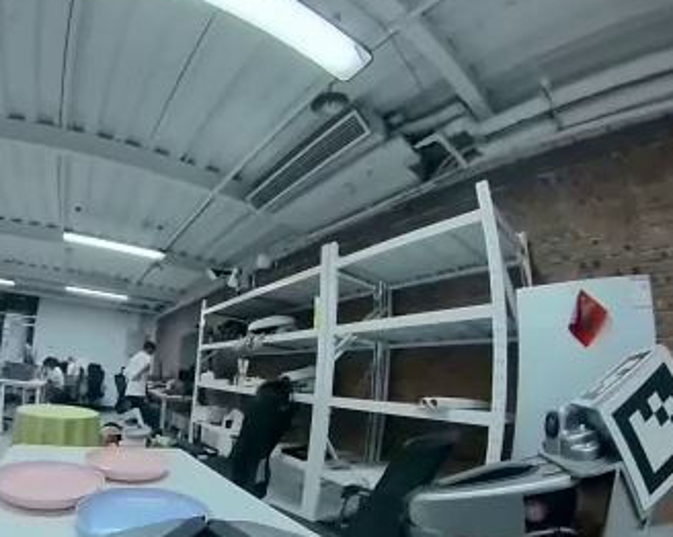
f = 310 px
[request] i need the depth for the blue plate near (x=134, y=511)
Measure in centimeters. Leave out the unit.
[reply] 34.9
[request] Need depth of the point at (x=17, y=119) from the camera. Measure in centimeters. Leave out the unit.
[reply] 156.1
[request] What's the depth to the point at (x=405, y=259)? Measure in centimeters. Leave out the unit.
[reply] 199.8
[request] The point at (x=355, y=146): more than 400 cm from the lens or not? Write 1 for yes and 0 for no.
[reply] 0
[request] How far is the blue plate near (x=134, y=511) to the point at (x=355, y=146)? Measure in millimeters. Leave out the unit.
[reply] 2331
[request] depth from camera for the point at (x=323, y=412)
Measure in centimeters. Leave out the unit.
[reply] 174.4
